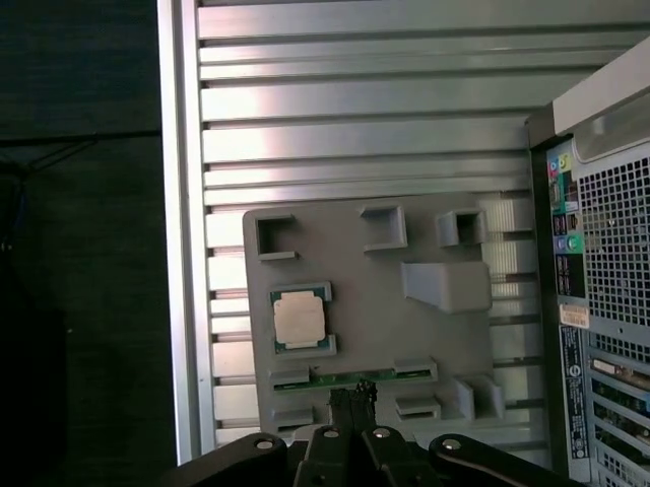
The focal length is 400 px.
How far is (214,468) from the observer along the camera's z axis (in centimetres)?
9.3

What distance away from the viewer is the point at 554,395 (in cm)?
36.1

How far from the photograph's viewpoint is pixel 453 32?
0.385 meters

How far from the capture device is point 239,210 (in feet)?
1.239

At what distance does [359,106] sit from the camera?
381mm

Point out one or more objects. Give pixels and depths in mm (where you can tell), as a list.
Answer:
- cpu (300, 318): 353 mm
- narrow green memory stick (350, 378)

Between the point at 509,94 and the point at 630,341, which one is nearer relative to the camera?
the point at 630,341

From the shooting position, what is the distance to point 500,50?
38.5 centimetres

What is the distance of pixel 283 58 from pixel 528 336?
0.352 metres

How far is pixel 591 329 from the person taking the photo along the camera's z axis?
0.319 metres

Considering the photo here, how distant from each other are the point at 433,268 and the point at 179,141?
0.262 m

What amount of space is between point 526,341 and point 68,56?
147.7 centimetres

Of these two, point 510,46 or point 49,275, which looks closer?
point 510,46

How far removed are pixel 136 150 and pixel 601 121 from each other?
1225mm

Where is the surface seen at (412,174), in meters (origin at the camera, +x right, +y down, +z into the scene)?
(0.084, -0.071, 0.381)

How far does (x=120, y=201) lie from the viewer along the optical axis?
121.3cm

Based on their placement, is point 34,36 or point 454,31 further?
point 34,36

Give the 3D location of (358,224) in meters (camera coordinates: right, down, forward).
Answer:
(0.031, -0.022, 0.371)
